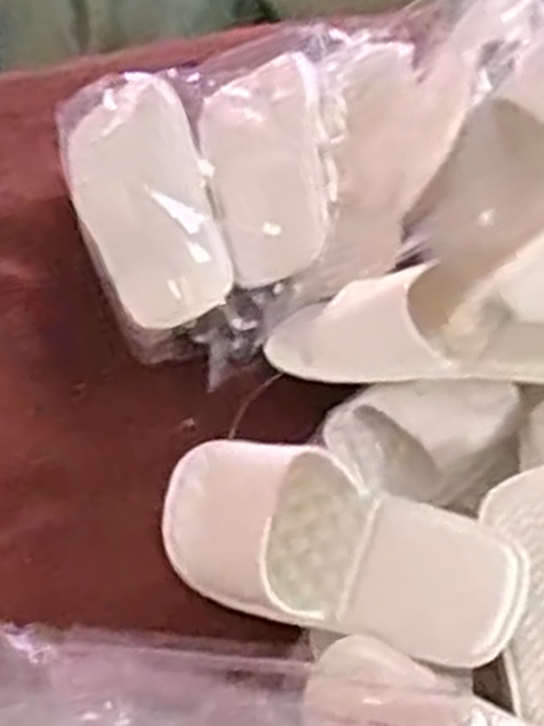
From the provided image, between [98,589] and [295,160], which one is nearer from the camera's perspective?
[98,589]

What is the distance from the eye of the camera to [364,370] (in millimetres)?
728

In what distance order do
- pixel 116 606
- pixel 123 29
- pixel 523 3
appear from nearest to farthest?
pixel 116 606 → pixel 523 3 → pixel 123 29

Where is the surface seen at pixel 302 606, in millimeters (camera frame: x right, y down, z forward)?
(19, 153, 657)

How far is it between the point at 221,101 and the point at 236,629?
428mm

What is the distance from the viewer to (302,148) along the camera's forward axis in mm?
819

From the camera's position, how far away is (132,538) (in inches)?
28.38

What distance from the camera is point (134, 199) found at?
32.17 inches

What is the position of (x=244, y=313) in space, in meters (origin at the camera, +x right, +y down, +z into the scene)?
(-0.020, -0.034, 0.753)

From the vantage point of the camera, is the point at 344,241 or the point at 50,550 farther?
the point at 344,241

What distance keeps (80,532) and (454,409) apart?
0.266 meters

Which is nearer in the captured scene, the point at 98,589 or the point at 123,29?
the point at 98,589

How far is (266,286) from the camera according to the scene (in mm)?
767

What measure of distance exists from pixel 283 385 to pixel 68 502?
0.172m

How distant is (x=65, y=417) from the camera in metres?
0.775

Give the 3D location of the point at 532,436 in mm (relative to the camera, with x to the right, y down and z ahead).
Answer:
(167, 48, 689)

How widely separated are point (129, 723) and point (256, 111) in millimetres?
503

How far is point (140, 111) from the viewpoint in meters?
0.895

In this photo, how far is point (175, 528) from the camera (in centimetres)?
71.2

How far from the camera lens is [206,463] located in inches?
27.99

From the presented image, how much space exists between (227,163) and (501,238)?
238 millimetres

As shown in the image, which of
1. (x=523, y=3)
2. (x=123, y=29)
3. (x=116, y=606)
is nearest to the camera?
(x=116, y=606)

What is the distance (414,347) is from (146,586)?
24.1 centimetres
